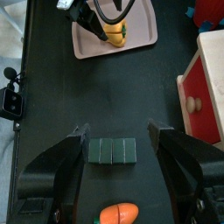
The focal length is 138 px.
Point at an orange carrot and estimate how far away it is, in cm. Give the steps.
Location: (118, 213)
Endpoints: (100, 213), (138, 213)
Size in pixels = 138 - 100 = 38 px
True size: about 6.6 cm
Distance from the camera = focal length * true size / size in pixels = 138 * 6.6 / 38 = 24.0 cm
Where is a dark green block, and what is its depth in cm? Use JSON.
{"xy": [114, 150], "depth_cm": 25.2}
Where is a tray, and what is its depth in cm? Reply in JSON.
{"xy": [88, 46], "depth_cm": 36.9}
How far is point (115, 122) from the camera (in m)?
0.30
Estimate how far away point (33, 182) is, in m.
0.07
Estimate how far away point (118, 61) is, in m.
0.35
